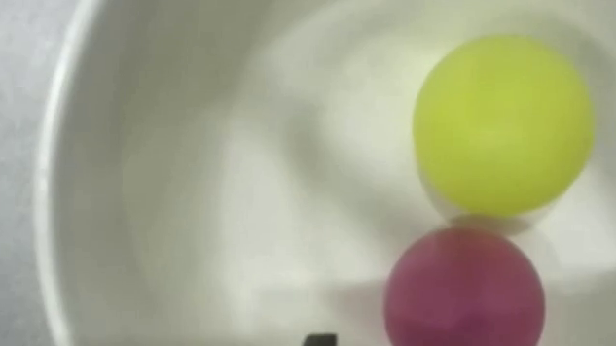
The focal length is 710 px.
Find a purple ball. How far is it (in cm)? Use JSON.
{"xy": [463, 308], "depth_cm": 17.0}
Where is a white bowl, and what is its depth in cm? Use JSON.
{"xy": [172, 158], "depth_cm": 14.8}
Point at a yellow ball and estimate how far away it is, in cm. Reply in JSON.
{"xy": [504, 126], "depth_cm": 14.3}
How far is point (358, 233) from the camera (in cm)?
18.5
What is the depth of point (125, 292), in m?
0.140
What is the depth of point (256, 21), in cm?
14.8
